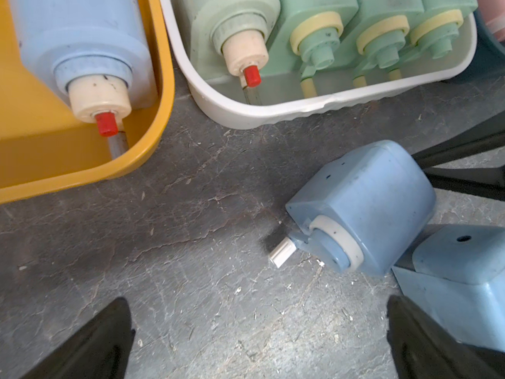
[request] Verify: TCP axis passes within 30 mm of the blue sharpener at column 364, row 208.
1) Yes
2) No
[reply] 2) No
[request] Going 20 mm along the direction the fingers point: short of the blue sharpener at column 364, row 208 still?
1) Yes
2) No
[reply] 1) Yes
